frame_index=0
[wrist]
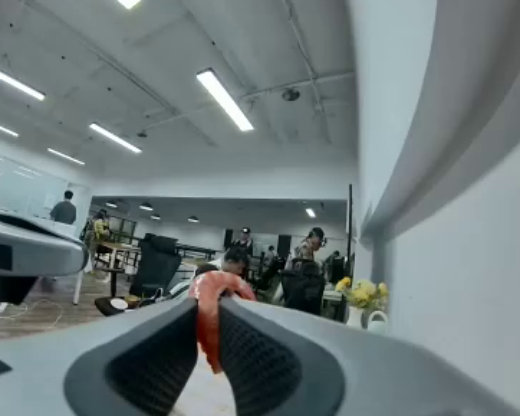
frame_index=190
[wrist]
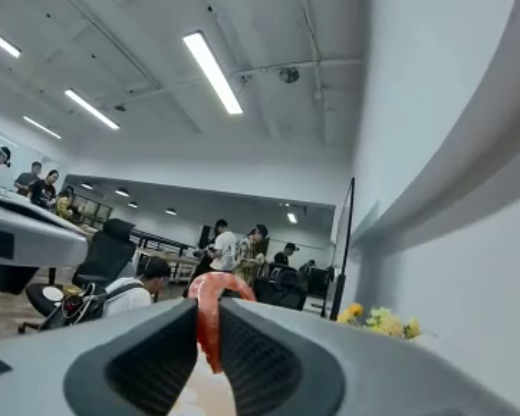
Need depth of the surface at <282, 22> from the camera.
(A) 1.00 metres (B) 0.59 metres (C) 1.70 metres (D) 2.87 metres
(C)
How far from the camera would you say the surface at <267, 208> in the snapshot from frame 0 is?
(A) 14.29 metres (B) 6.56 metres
(B)
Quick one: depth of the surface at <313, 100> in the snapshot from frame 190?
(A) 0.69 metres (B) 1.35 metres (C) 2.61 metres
(C)
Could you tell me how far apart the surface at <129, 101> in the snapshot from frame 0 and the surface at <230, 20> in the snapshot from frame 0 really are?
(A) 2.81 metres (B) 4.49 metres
(A)
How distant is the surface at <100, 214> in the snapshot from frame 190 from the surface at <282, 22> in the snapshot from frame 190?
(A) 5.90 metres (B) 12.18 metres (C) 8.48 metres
(A)
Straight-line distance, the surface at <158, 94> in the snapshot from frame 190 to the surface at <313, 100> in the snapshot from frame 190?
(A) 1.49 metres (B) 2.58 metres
(B)
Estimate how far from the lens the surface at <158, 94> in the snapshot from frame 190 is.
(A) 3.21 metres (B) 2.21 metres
(A)
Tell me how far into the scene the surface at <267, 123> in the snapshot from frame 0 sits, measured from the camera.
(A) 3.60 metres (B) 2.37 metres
(A)
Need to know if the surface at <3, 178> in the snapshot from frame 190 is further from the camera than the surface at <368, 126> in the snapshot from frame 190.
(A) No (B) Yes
(B)
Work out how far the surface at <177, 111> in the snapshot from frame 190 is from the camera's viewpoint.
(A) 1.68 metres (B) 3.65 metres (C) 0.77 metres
(B)
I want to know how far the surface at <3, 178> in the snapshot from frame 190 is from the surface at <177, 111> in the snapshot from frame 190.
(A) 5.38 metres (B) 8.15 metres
(A)
